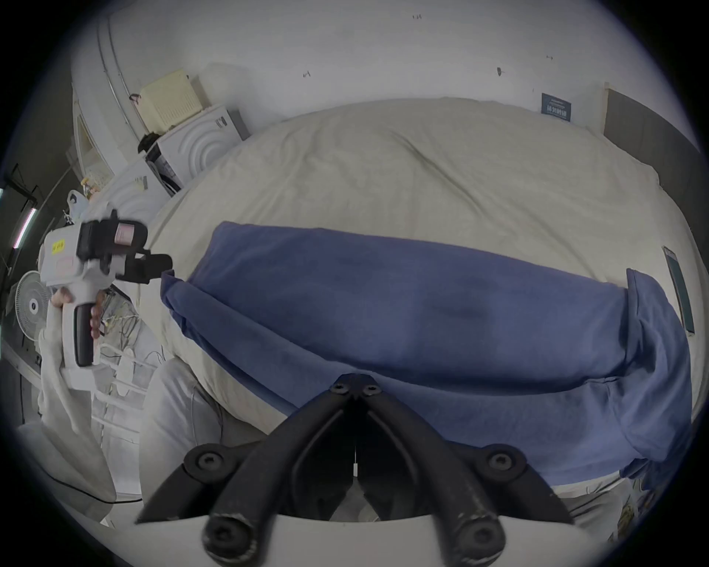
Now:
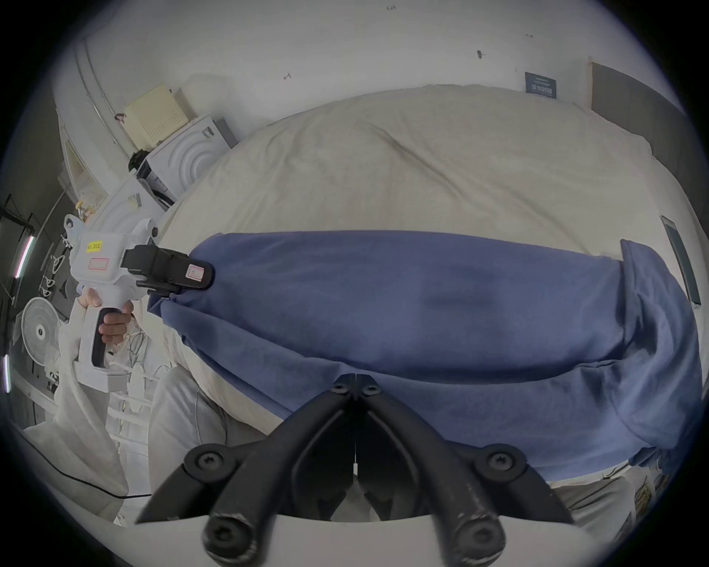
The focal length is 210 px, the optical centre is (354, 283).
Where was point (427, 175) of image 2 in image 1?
[450, 188]
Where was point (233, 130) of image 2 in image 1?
[246, 122]
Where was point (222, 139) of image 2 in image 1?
[235, 130]
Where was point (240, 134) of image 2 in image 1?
[253, 127]
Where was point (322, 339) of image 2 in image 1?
[346, 343]
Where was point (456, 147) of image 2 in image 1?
[477, 164]
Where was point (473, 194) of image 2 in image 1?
[494, 212]
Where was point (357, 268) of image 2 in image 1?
[384, 274]
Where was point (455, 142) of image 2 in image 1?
[476, 159]
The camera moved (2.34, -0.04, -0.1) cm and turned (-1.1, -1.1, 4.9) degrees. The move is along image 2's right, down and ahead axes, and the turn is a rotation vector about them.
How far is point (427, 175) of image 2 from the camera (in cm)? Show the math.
In image 1: (450, 188)
Lens distortion: too large to triangulate
Depth ≈ 21.6 cm
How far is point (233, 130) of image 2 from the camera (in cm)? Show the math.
In image 1: (246, 122)
Lens distortion: too large to triangulate
Depth ≈ 109.6 cm
